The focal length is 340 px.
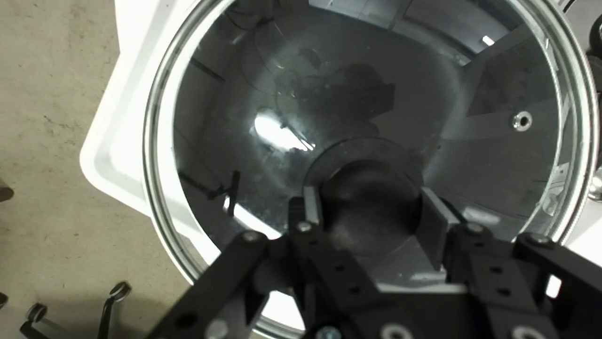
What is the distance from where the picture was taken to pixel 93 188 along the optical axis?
4.068 feet

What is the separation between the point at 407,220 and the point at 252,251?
3.03 inches

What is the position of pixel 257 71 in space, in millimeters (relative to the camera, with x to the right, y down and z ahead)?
(-27, -61, 213)

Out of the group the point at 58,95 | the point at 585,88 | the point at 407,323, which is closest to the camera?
the point at 407,323

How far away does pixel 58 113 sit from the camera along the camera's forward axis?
1149 mm

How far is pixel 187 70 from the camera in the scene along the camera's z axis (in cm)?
21.5

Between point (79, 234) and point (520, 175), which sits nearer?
point (520, 175)

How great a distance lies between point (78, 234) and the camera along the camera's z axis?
1316 mm

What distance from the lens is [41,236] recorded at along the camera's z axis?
1.33 m

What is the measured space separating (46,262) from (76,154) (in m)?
0.51

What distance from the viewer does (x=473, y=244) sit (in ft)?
0.38

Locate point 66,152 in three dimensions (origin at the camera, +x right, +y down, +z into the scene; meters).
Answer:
(-0.815, -0.063, 1.198)

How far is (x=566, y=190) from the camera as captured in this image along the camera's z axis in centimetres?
20.2

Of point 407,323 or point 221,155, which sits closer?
point 407,323

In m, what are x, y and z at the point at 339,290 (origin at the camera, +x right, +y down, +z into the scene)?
(0.010, 0.031, 0.088)

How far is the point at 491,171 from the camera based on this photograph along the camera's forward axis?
208 millimetres

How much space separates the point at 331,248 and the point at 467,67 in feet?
0.52

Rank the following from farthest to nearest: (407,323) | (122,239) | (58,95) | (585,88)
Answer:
(122,239) > (58,95) > (585,88) > (407,323)

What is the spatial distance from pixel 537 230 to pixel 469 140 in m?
0.07

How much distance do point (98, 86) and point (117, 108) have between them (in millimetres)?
928

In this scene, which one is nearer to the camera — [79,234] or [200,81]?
[200,81]

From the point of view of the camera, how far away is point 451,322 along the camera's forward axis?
8.6cm

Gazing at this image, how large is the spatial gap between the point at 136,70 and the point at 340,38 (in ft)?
0.69
